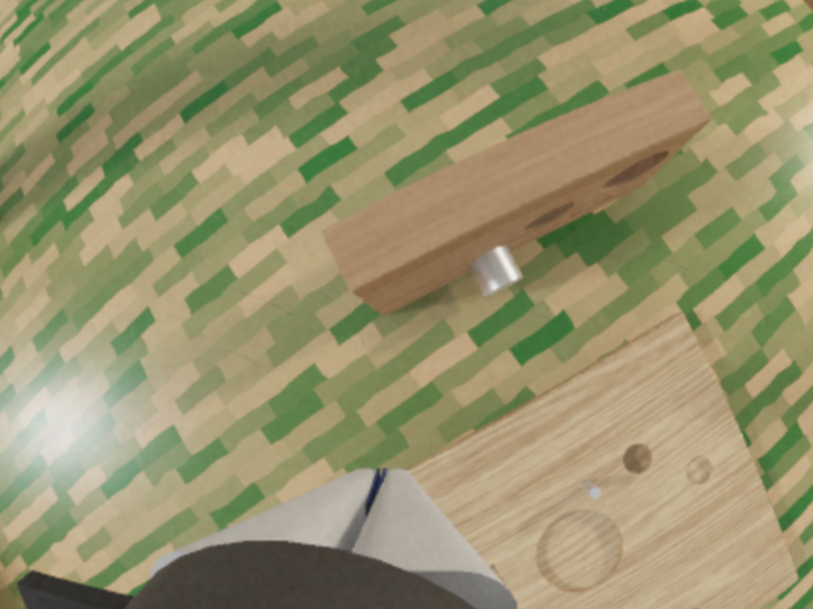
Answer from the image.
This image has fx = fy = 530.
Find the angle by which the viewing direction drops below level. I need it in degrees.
~82 degrees
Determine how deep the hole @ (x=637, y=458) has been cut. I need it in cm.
~0.7 cm
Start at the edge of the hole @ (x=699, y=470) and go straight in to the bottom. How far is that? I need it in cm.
~0.3 cm
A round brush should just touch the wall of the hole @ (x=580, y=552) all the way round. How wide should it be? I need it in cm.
~4.3 cm
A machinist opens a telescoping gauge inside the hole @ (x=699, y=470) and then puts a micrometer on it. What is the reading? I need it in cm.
~1.5 cm
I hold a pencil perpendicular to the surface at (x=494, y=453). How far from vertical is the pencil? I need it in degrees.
~0 degrees
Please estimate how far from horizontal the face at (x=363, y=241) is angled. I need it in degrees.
~0 degrees
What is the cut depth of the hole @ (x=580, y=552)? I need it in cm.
~0.5 cm
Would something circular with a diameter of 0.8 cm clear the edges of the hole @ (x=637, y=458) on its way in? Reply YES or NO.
YES
